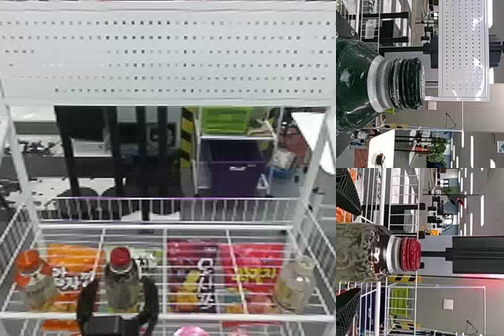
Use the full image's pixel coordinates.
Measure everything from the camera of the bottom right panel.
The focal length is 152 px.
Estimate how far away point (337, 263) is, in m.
0.140
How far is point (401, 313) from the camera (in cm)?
172.0
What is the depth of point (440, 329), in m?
1.912
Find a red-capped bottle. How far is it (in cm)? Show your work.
Location: (342, 251)
Opposite edges: (357, 223), (357, 281)
Apparent size = 281 - 223 = 58 px
True size ≈ 5.8 cm
Distance = focal length * true size / apparent size = 152 * 5.8 / 58 = 15.2 cm
